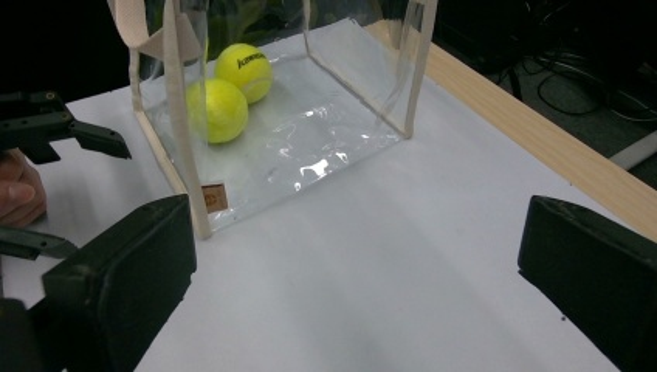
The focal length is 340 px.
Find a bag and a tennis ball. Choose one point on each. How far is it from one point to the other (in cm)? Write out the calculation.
Bag: pixel (343, 50), depth ≈ 49.0 cm
Tennis ball: pixel (242, 67), depth ≈ 37.5 cm
Gap in the image plane ≈ 13.4 cm
Depth gap = 49.0 - 37.5 = 11.5 cm
Straight-line distance = sqrt(gap in the image plane^2 + depth gap^2) = sqrt(13.4^2 + 11.5^2) = 17.7 cm
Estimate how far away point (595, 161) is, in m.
0.397
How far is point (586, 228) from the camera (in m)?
0.072
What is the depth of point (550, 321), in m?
0.265
